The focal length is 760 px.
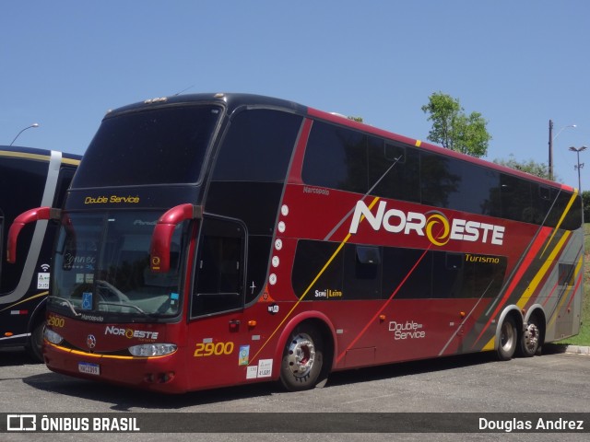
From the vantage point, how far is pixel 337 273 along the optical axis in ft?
38.4

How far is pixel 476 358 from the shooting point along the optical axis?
1702 centimetres

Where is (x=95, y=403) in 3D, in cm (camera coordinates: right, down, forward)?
(-246, 226, 936)

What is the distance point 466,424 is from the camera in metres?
8.89

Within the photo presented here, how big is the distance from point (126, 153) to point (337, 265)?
3634 mm

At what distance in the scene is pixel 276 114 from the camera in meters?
10.7

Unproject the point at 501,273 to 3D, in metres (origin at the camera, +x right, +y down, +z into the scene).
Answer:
(4.32, 1.11, 15.92)

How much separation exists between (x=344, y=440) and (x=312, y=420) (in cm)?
105

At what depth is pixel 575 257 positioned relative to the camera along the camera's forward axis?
18.7m

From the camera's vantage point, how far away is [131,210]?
973 cm

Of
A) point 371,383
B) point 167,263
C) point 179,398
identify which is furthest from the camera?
point 371,383

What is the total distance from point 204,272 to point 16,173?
5.16 meters

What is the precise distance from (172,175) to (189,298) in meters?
1.61

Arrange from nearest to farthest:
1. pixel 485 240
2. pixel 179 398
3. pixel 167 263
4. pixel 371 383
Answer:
pixel 167 263 → pixel 179 398 → pixel 371 383 → pixel 485 240

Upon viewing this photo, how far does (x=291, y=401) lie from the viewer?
33.1 ft

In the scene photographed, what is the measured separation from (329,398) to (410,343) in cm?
314

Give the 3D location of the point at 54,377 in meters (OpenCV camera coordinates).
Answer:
(-3.64, 2.37, 11.49)

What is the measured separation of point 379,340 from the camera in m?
12.5

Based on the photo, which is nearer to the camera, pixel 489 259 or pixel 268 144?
pixel 268 144

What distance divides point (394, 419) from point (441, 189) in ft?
19.7

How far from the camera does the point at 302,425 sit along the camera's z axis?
27.8ft

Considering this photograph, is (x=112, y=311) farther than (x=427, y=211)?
No
